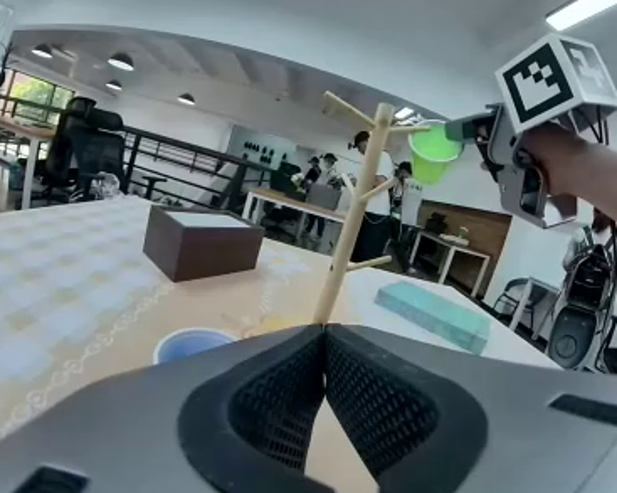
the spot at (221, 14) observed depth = 2.24 metres
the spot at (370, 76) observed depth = 2.59 metres
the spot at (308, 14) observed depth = 2.29 metres
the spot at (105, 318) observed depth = 0.27 metres
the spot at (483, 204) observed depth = 4.09 metres
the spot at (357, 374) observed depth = 0.09 metres
